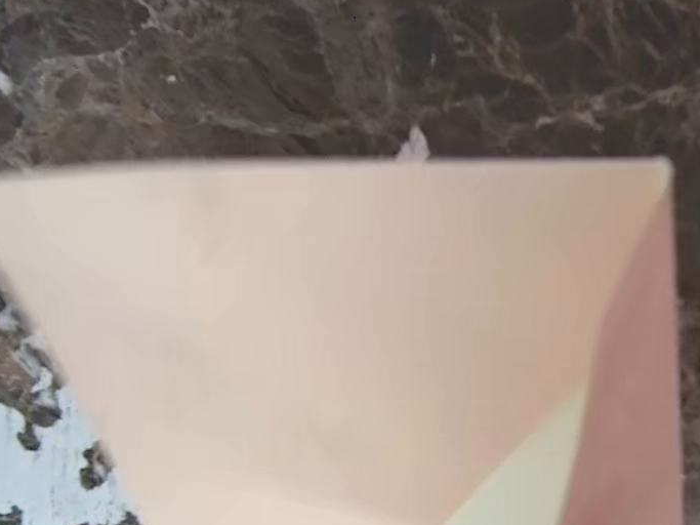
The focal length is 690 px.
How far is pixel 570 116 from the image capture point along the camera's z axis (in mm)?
143

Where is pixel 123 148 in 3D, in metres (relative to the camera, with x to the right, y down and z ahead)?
(-0.049, -0.022, 0.181)

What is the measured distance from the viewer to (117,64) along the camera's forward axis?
0.180 m

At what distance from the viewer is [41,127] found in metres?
0.188

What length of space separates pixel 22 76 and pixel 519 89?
116mm

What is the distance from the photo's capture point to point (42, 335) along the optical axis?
19.2 cm

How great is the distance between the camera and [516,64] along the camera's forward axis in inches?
5.77

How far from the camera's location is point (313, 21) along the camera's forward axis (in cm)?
16.2

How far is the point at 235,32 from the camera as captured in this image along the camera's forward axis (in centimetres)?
16.9

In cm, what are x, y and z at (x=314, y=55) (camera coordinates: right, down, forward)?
(-0.5, -4.0, 16.3)

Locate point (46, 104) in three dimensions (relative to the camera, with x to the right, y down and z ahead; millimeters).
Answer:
(-67, -32, 187)

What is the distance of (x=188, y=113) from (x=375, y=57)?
45 millimetres

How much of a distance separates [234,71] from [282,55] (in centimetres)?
1.2

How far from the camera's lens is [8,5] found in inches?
7.45

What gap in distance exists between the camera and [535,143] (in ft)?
0.477
